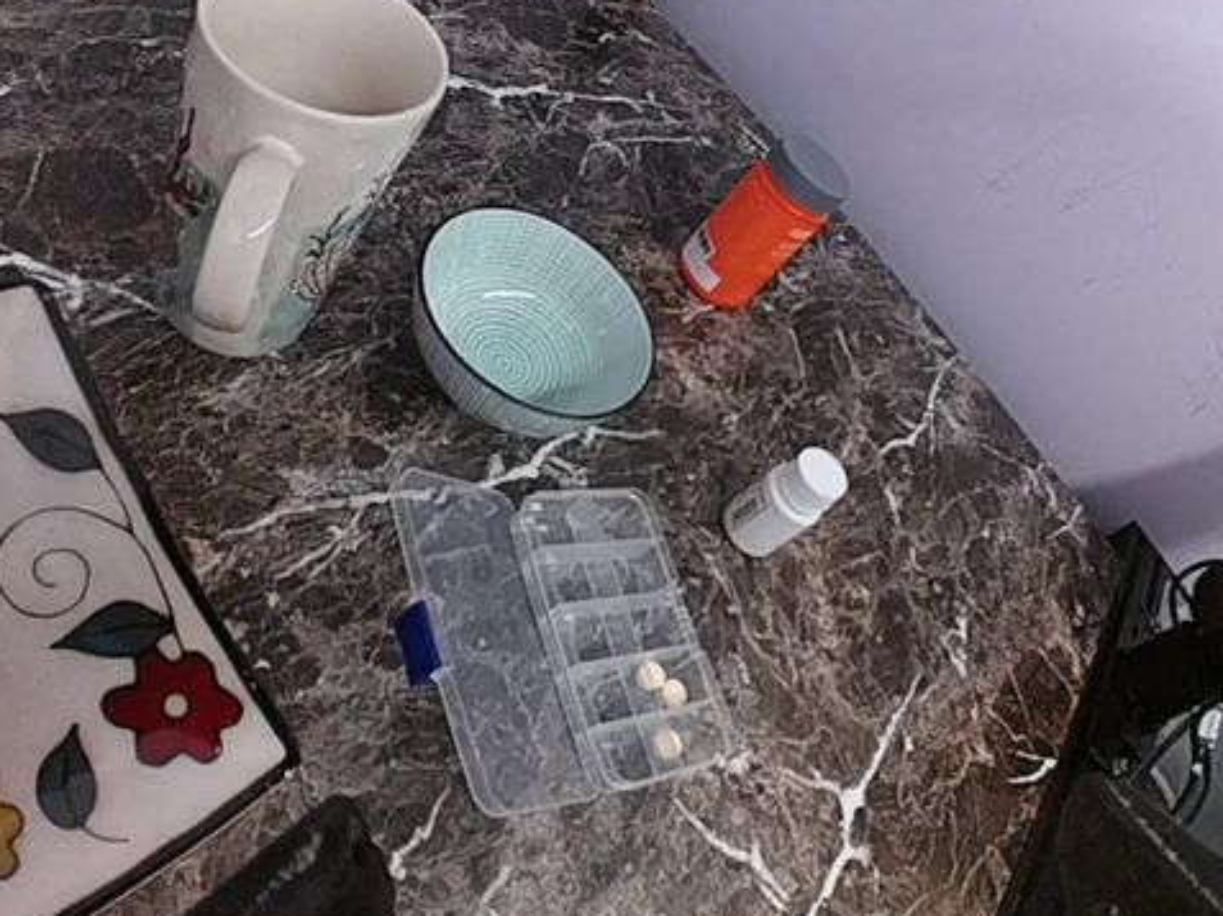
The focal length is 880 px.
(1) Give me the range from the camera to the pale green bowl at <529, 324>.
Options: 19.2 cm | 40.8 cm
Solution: 40.8 cm
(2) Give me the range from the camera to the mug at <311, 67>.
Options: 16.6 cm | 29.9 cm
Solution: 29.9 cm
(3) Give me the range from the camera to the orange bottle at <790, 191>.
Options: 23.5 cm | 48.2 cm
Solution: 48.2 cm
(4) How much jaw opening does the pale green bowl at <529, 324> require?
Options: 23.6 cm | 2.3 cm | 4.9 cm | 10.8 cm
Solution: 10.8 cm
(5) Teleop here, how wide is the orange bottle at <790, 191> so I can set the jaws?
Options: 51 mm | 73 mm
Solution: 51 mm
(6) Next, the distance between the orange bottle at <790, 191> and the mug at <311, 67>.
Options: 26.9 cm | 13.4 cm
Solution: 26.9 cm
